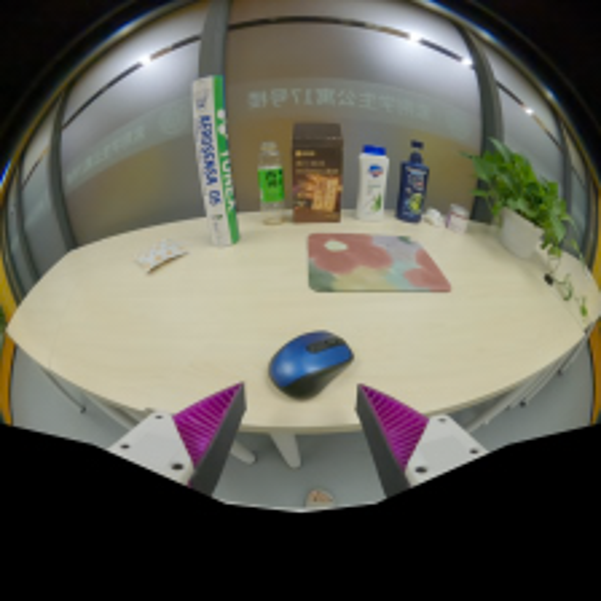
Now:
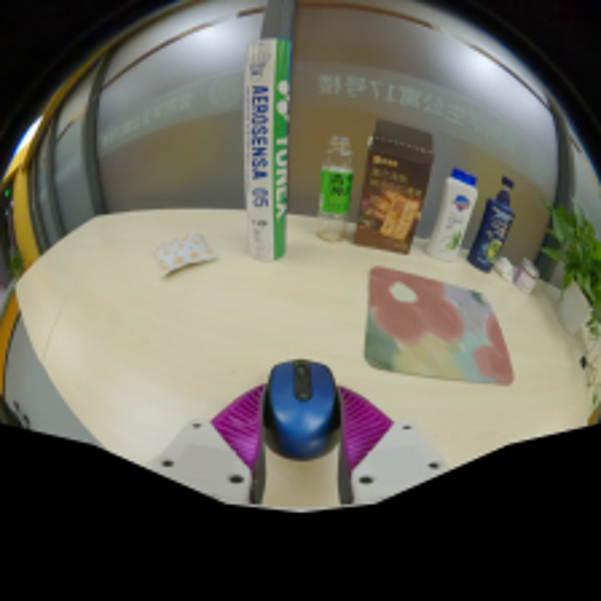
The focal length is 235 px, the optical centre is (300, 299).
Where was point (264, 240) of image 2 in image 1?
[221, 229]
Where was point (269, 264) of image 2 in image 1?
[229, 247]
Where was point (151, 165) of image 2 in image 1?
[115, 195]
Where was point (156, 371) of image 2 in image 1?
[156, 330]
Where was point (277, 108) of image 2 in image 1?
[218, 130]
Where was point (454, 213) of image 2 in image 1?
[371, 180]
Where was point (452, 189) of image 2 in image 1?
[365, 162]
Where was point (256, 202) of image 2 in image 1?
[212, 202]
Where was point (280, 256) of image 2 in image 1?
[236, 241]
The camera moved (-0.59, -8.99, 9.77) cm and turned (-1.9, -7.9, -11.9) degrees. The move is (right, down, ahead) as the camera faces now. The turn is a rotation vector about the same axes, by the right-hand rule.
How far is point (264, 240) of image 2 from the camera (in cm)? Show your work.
Same point in image 1: (221, 229)
Lens distortion: too large to triangulate
Depth by eye ≈ 37.0 cm
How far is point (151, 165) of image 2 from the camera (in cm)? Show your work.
Same point in image 1: (115, 195)
Lens distortion: too large to triangulate
Depth by eye ≈ 62.0 cm
